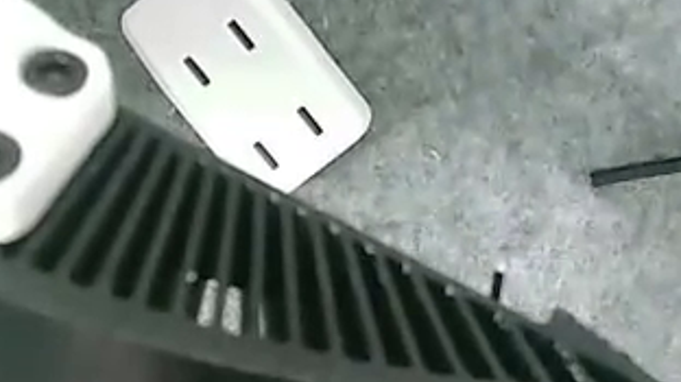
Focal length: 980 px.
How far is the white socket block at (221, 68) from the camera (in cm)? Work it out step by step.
Real size ≈ 3.2 cm
Opposite edges: (175, 105), (295, 11)
Size in the image = √((295 - 175)² + (105 - 11)²) = 152 px
Distance from the camera = focal length · real size / size in the image = 980 · 3.2 / 152 = 20.6 cm
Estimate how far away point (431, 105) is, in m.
0.228
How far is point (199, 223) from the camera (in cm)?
9.4
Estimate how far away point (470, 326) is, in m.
0.102
